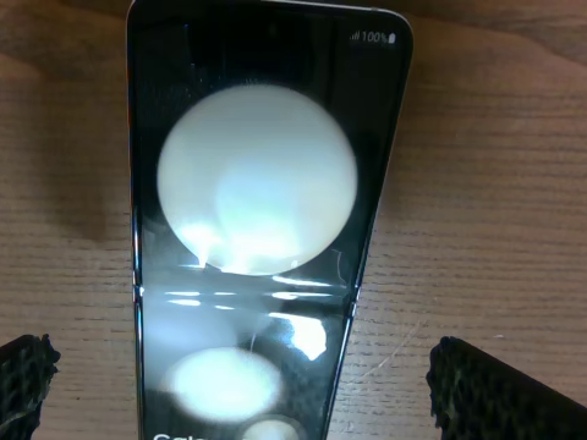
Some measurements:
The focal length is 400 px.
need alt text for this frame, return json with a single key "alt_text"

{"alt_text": "Foldable smartphone lying open on a wooden surface, with dark gripper tips at the lower left and right edges"}

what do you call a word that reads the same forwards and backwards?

A word that reads the same both ways is called a palindrome.

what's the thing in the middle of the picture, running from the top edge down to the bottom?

a foldable smartphone

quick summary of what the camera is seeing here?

A dark-screened folding phone with large pale round shapes on its display lies on a wood-grain surface between two black textured gripper tips.

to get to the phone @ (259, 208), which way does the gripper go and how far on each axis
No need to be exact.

right by 5 mm, then up by 26 mm, then forward by 32 mm

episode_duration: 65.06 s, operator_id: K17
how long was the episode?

The episode lasted 65.06 s.

